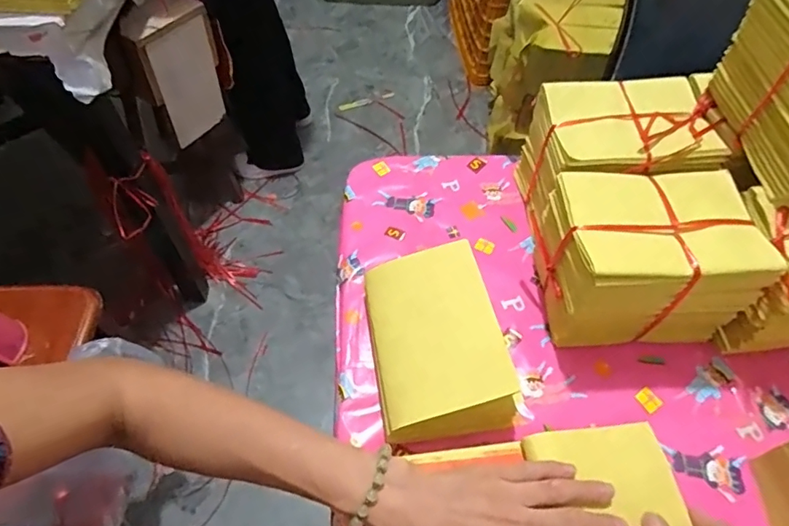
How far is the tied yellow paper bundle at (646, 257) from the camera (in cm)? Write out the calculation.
Edges: (533, 257), (784, 259)
Physical span ≈ 24.9 cm
Apparent span = √((784 - 533)² + (259 - 257)²) = 251 px
Focal length ≈ 500 px
Distance from the camera = focal length · physical span / apparent span = 500 · 24.9 / 251 = 49.6 cm
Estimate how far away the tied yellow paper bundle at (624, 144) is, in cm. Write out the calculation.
Edges: (516, 171), (718, 118)
Physical span ≈ 23.8 cm
Apparent span = √((718 - 516)² + (171 - 118)²) = 209 px
Distance from the camera = focal length · physical span / apparent span = 500 · 23.8 / 209 = 56.9 cm
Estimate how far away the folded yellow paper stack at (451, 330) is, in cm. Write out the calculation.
Edges: (427, 248), (456, 436)
Physical span ≈ 18.2 cm
Apparent span = √((456 - 427)² + (436 - 248)²) = 190 px
Distance from the camera = focal length · physical span / apparent span = 500 · 18.2 / 190 = 47.9 cm
